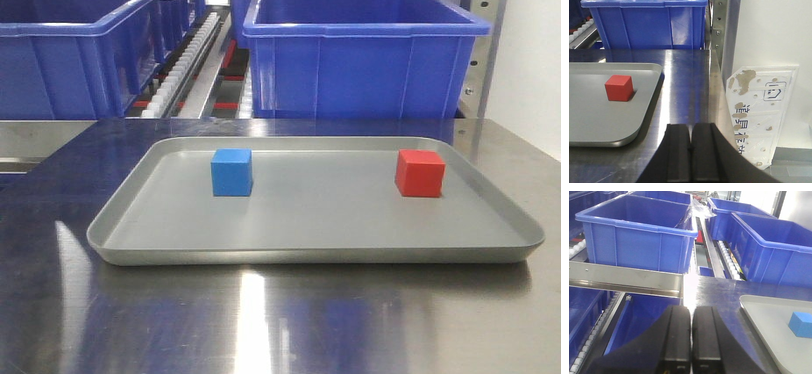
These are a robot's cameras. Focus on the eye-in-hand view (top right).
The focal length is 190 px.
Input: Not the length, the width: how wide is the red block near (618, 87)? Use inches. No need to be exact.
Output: 2
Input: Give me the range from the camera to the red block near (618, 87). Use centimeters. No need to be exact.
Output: 32
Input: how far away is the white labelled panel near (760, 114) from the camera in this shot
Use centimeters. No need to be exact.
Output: 92
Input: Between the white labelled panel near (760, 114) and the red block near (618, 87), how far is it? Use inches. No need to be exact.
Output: 30
